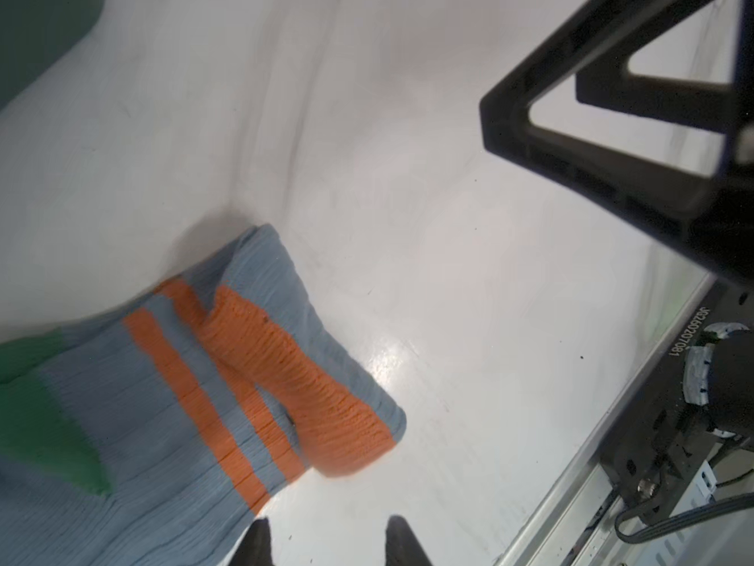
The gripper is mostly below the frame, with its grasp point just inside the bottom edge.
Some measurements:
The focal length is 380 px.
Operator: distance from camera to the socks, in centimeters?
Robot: 14.1 centimeters
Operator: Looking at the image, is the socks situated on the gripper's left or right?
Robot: left
